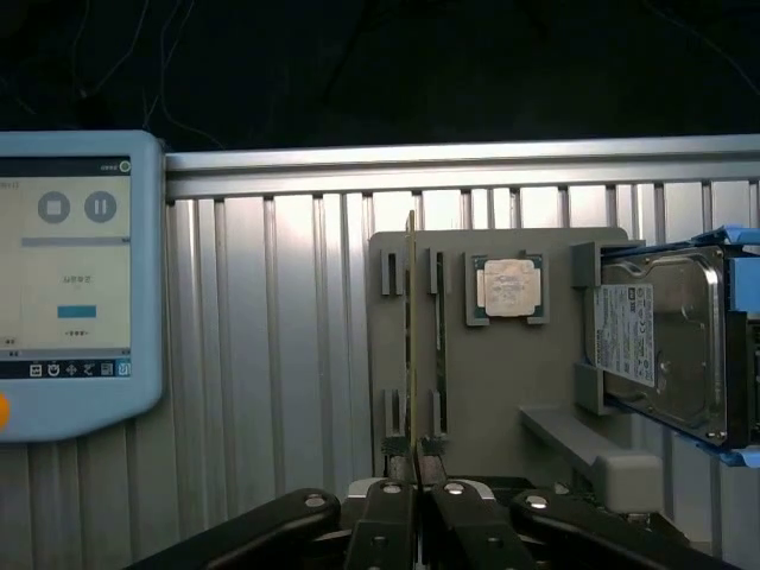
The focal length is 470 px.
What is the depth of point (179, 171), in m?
0.376
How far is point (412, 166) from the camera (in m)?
0.381
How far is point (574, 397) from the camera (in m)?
0.372
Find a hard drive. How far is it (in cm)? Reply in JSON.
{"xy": [659, 344], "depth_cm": 26.9}
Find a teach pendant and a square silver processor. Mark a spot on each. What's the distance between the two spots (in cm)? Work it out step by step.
Teach pendant: at (71, 286), depth ≈ 34.2 cm
Square silver processor: at (510, 289), depth ≈ 35.8 cm
Gap in the image plane ≈ 32.7 cm
Depth gap = 35.8 - 34.2 = 1.6 cm
Straight-line distance = √(gap in the image plane² + depth gap²) = √(32.7² + 1.6²) = 32.7 cm
